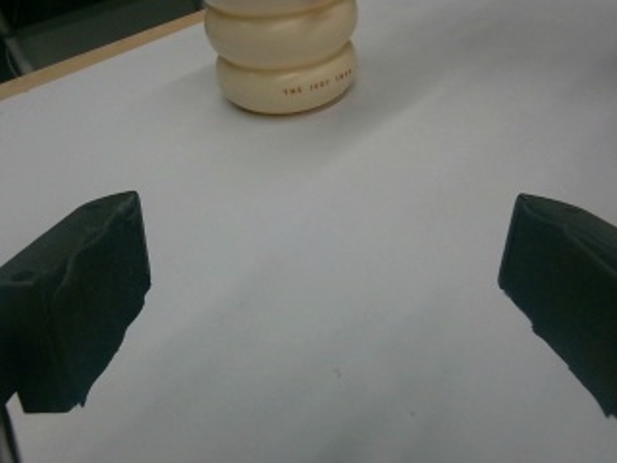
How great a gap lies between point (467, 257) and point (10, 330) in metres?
0.177

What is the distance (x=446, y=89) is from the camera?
30.6cm

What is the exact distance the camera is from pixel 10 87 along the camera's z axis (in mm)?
417

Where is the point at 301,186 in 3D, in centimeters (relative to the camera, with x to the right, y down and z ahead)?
(-0.4, -2.6, 23.9)

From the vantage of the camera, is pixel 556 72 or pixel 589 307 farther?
pixel 556 72

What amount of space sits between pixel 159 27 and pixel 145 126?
0.266 m

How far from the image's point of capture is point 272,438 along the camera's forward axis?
14.3 centimetres

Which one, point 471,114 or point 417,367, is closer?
point 417,367

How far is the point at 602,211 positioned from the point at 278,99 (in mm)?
193

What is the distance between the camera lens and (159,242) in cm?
21.5

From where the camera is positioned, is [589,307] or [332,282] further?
[332,282]

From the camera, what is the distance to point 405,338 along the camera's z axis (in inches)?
6.58

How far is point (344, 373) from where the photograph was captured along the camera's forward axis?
6.24 inches

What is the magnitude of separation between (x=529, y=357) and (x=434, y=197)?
0.094 metres

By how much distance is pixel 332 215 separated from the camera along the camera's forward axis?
0.220 m

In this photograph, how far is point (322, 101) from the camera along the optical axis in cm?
28.5

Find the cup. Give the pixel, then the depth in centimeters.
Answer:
(284, 58), 25.8 centimeters

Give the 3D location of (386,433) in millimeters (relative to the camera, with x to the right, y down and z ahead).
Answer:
(26, 68, 142)
